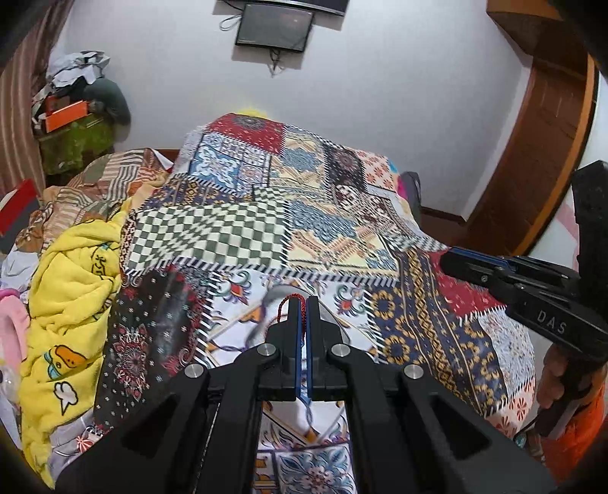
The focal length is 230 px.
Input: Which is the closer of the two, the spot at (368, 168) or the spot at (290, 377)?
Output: The spot at (290, 377) is closer to the camera.
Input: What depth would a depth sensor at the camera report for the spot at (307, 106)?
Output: 1.272 m.
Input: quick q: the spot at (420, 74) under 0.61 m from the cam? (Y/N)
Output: N
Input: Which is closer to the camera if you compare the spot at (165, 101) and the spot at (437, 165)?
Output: The spot at (165, 101), I think.
